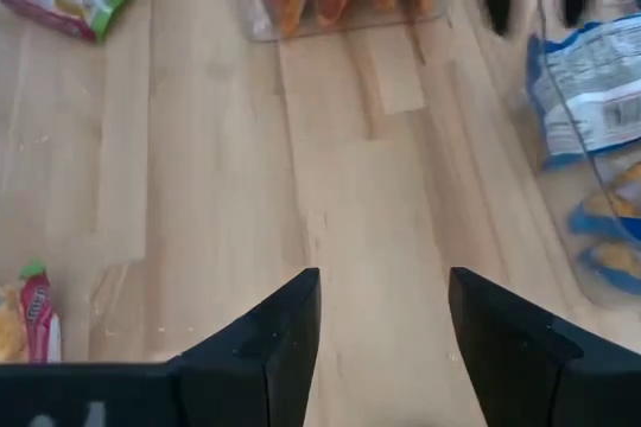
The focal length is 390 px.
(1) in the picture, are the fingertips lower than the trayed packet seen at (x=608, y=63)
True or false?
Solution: true
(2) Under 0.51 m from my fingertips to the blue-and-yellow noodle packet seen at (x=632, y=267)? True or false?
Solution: true
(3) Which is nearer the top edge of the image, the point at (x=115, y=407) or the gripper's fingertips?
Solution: the gripper's fingertips
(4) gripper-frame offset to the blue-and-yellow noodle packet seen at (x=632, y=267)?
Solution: right by 0.193 m, down by 0.078 m, forward by 0.153 m
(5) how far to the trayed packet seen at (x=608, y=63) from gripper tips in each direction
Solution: right by 0.190 m, up by 0.062 m, forward by 0.229 m
